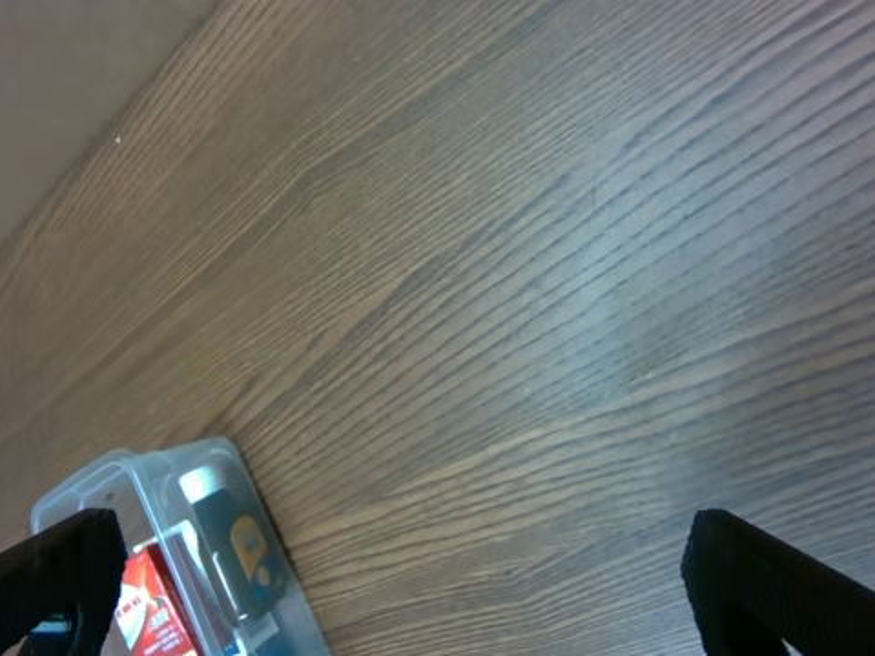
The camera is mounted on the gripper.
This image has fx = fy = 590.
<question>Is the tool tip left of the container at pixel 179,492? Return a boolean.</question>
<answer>False</answer>
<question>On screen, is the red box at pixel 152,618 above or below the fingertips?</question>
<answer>Below.</answer>
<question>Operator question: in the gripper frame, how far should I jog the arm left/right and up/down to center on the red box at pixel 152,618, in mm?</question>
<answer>174 millimetres to the left, 290 millimetres down.</answer>
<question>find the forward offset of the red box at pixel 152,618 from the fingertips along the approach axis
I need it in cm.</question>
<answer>21.9 centimetres.</answer>
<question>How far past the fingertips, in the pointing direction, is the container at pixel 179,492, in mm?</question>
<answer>241 millimetres.</answer>
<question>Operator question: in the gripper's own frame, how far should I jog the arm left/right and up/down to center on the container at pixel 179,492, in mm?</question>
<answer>147 millimetres to the left, 195 millimetres down.</answer>
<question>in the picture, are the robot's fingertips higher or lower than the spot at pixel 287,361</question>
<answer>Lower.</answer>
